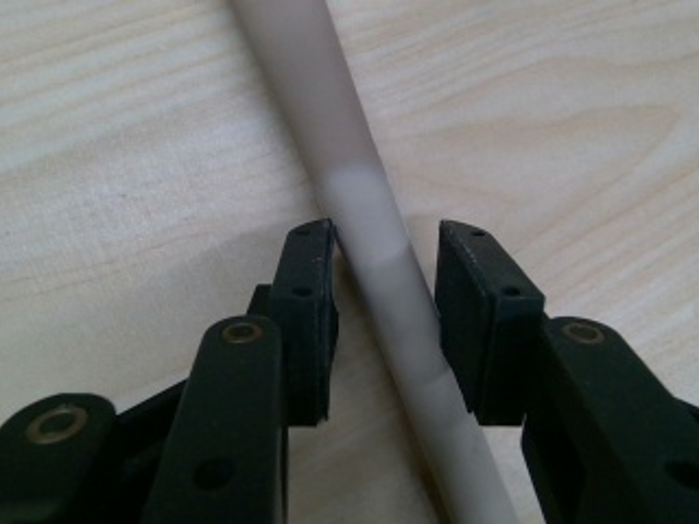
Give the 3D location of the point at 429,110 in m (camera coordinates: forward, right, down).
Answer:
(0.126, 0.021, -0.040)

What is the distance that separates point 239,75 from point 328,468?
0.329 ft

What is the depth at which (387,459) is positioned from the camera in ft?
0.368

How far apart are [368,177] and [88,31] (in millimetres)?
86

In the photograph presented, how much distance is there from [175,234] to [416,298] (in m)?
0.061

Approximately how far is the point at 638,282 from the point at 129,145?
135 millimetres

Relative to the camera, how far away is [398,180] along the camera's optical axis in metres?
0.122

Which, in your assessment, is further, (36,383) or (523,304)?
(36,383)

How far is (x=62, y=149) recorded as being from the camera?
11.6 cm

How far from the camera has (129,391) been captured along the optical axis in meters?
0.110

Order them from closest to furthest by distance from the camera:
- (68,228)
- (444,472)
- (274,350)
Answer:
(274,350) < (444,472) < (68,228)

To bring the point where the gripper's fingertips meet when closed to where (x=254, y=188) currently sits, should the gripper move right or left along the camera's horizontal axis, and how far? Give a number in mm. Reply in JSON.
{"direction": "left", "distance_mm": 35}

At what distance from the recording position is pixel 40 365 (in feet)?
0.357

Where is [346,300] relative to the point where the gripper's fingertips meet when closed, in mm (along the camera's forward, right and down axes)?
(4, -12, 7)

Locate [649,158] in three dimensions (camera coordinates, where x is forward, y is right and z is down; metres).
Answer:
(0.129, 0.083, -0.029)

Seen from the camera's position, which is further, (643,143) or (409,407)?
(643,143)

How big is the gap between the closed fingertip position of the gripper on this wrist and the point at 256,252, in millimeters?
34

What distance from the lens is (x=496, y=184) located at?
12.4cm

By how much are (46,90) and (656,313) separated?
16.6 centimetres

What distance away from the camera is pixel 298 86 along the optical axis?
3.90 inches

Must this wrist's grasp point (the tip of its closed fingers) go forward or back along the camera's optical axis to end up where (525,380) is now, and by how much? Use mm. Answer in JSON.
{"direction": "back", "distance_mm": 34}

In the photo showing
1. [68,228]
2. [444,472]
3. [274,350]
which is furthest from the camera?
[68,228]

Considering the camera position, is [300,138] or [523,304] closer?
[523,304]

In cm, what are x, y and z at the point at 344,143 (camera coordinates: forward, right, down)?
(9.7, -0.1, -2.4)

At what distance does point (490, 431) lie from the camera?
0.112 metres

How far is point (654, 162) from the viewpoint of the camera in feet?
0.423

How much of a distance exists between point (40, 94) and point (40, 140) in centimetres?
1.2
